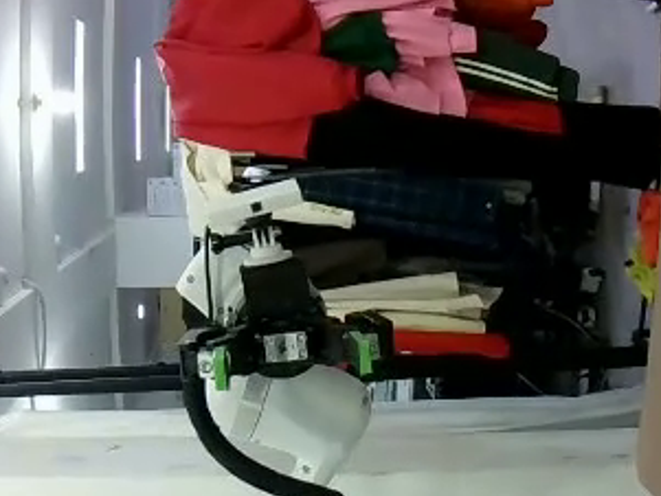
Operator: Which is the more distant of the spot at (479, 93) and the spot at (510, 400)? Answer in a sentence.
Robot: Of the spot at (479, 93) and the spot at (510, 400), the more distant from the viewpoint is the spot at (510, 400).
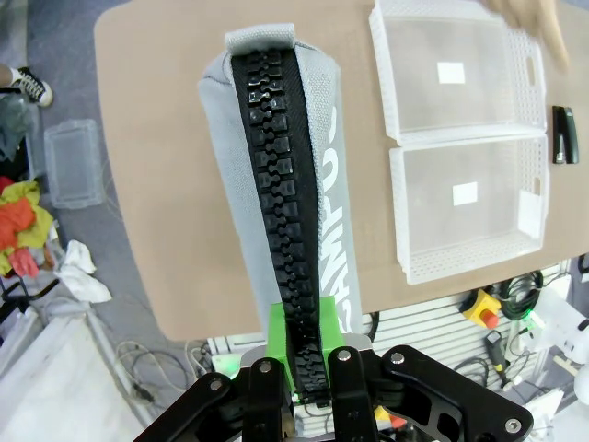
Operator: Which is the more distant of the spot at (65, 71) and the pouch located at (277, 176)? Answer in a sentence.
Robot: Of the spot at (65, 71) and the pouch located at (277, 176), the more distant from the viewpoint is the spot at (65, 71).
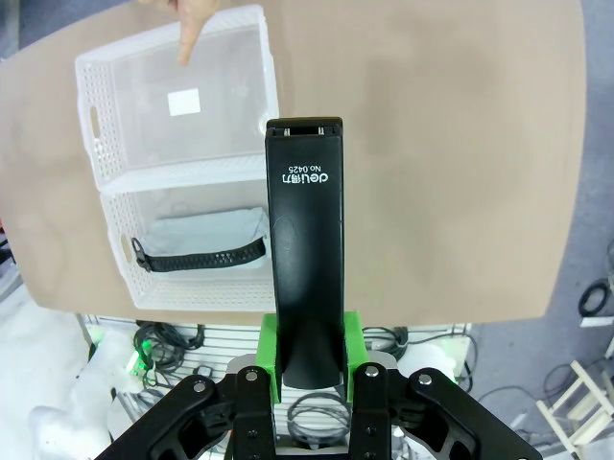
Operator: Which is the more distant of the stapler located at (305, 241) and the pouch located at (206, 235)? Answer in a sentence.
Robot: Of the stapler located at (305, 241) and the pouch located at (206, 235), the more distant from the viewpoint is the pouch.
